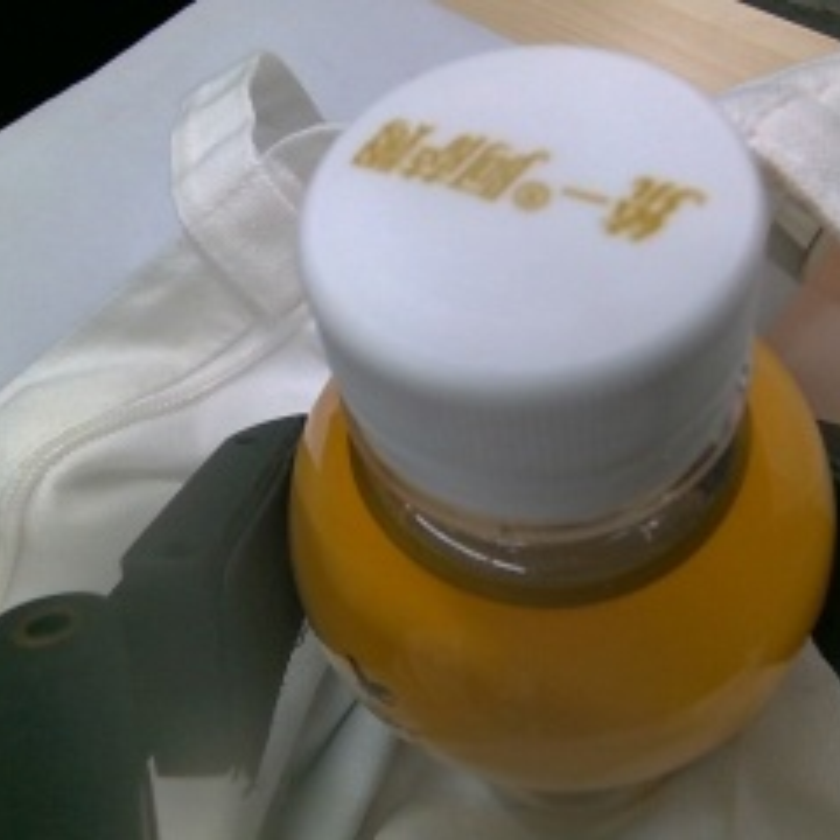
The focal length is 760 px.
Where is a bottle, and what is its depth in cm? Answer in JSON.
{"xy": [565, 512], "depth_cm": 5.4}
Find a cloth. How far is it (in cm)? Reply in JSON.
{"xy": [33, 470], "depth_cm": 16.1}
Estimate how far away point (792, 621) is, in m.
0.074
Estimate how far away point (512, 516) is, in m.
0.055
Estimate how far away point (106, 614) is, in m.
0.065
